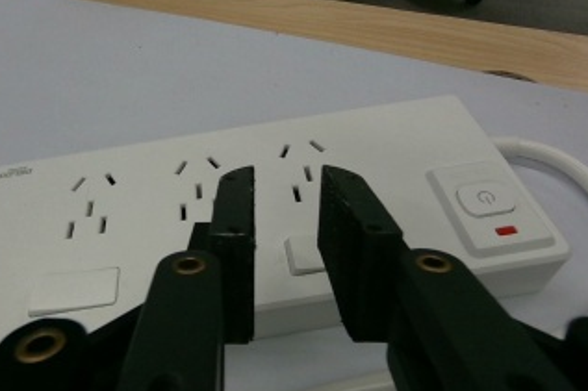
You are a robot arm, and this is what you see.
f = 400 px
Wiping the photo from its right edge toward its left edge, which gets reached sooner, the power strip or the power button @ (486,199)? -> the power button
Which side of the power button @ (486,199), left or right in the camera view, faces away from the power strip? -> right
